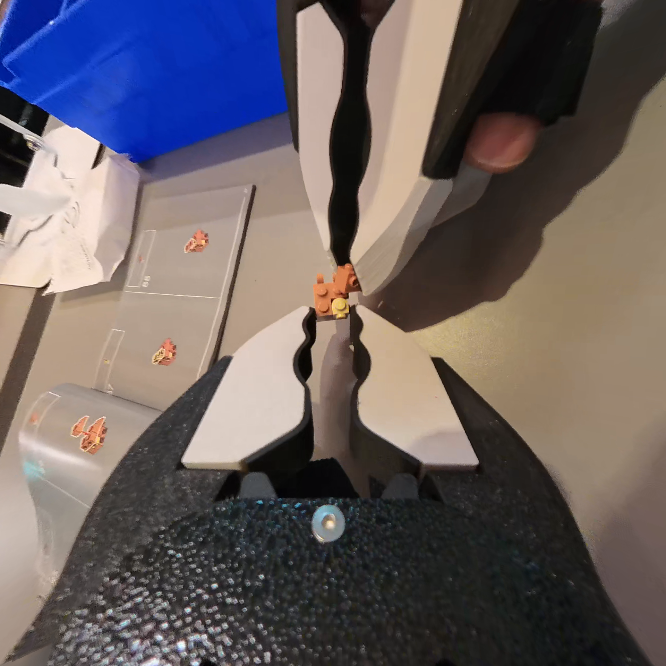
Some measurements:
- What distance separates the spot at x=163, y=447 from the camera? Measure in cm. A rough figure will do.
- Roughly 7 cm.
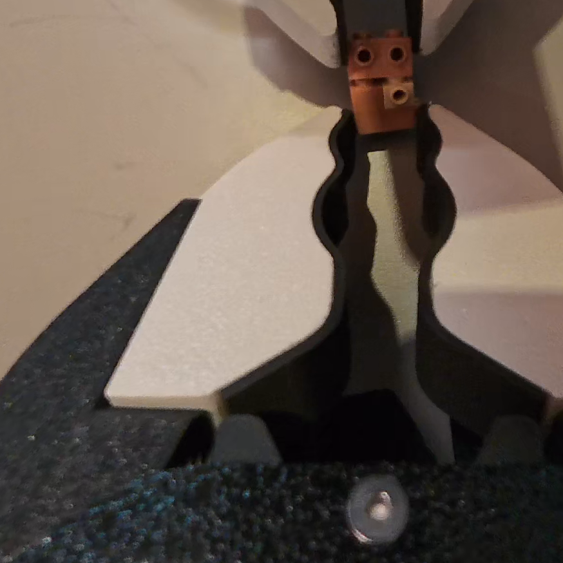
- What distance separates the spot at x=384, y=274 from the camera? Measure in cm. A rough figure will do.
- Roughly 14 cm.
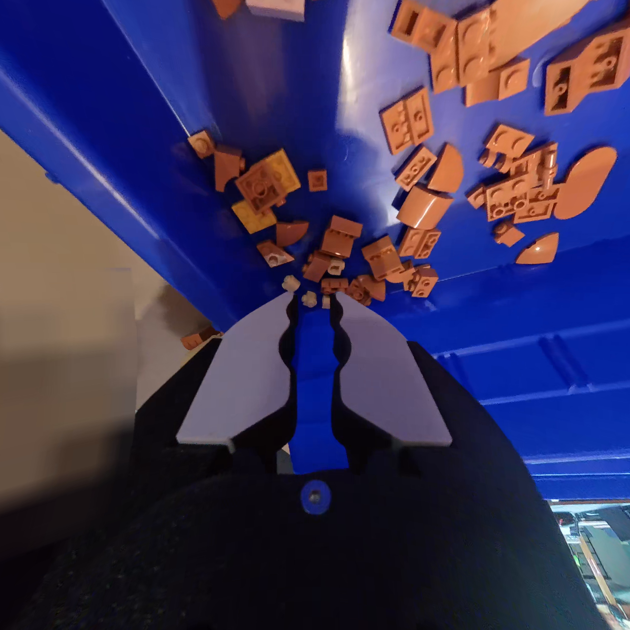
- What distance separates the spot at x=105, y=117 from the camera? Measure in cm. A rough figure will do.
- Roughly 8 cm.
